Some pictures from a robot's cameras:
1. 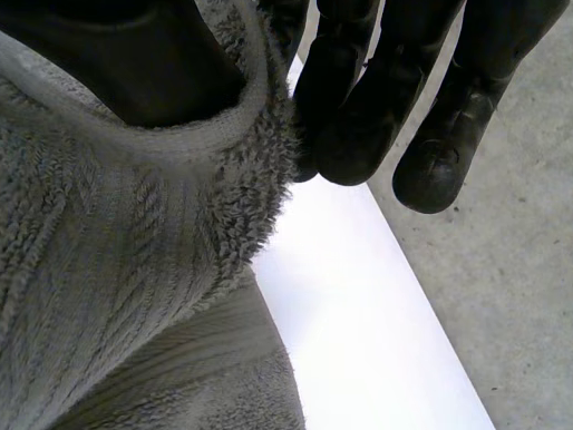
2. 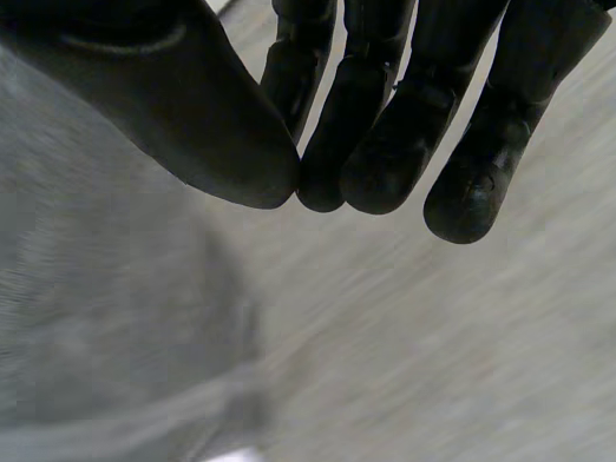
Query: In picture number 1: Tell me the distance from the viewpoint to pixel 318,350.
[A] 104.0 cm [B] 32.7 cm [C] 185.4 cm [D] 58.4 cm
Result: B
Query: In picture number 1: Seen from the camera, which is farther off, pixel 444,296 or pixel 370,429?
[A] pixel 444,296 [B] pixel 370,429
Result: A
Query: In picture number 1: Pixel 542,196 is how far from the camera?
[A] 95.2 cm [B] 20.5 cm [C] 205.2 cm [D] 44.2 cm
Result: D
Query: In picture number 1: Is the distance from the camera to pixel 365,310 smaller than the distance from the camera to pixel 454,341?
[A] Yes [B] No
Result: A
